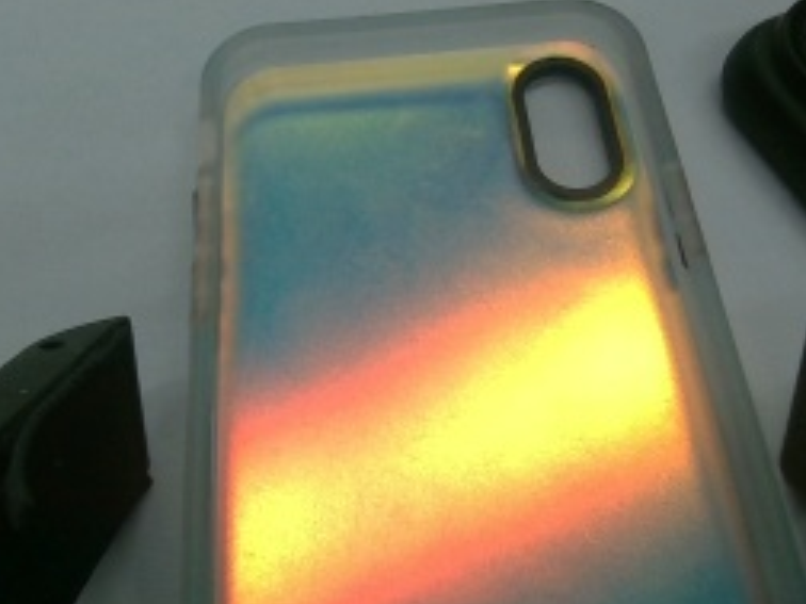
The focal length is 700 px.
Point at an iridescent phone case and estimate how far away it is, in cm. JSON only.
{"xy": [465, 401], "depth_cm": 10.1}
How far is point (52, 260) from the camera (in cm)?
11.2
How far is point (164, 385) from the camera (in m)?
0.103
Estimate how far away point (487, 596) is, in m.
0.090
